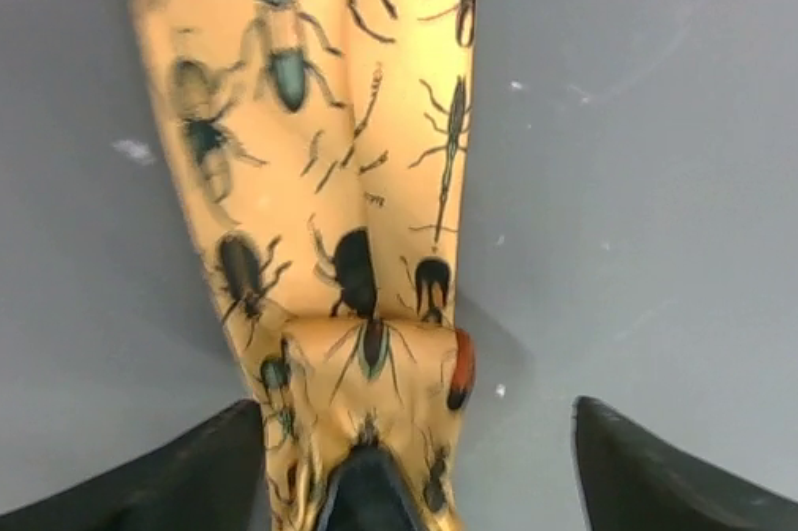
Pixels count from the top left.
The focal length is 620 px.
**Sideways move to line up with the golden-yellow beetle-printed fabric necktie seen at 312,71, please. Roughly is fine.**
2 cm left

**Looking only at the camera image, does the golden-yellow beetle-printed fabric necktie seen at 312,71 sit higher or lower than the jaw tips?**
higher

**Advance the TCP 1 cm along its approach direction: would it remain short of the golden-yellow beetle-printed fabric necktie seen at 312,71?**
yes

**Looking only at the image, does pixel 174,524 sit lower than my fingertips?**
yes

